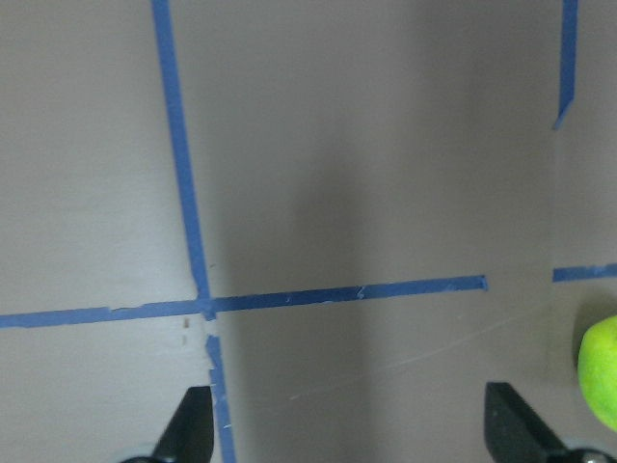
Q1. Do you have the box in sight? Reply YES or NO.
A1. NO

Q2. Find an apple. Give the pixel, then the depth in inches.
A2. (x=603, y=370), 11.2 in

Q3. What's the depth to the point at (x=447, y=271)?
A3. About 11.9 in

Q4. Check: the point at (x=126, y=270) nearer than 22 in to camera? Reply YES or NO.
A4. YES

